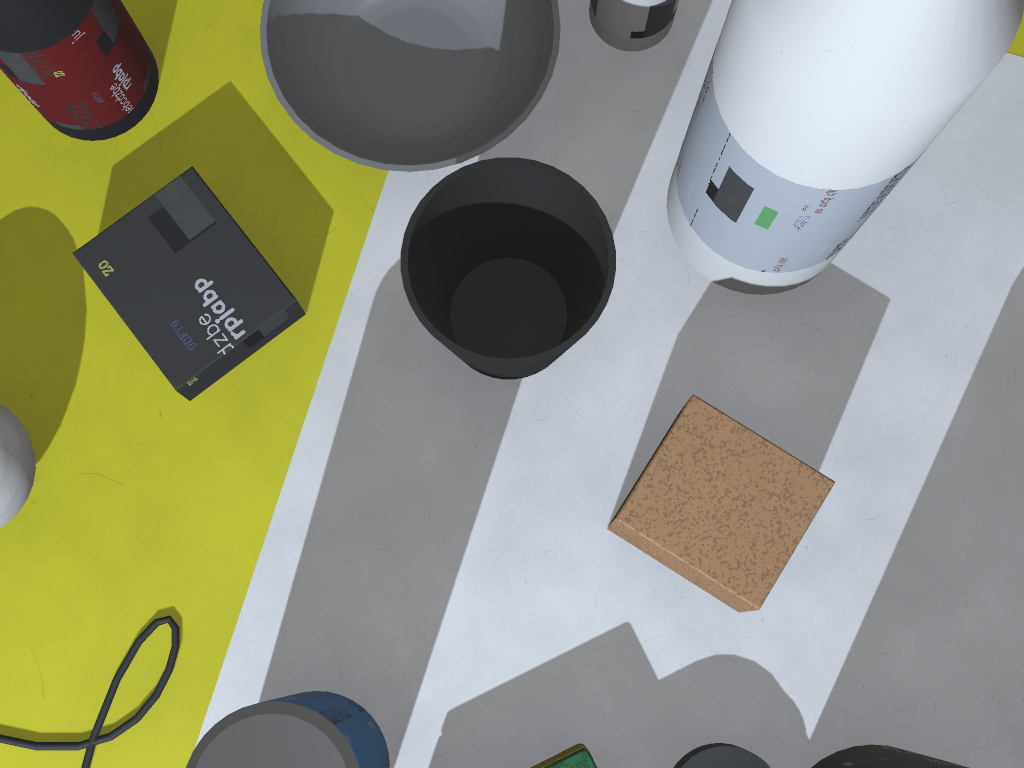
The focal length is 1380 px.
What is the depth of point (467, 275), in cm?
65.5
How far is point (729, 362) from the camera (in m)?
0.651
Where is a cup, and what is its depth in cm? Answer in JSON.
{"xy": [508, 264], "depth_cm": 65.6}
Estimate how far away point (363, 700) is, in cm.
62.3
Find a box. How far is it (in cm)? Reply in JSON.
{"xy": [721, 506], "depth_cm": 58.5}
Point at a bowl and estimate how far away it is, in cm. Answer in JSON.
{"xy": [409, 74], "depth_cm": 67.3}
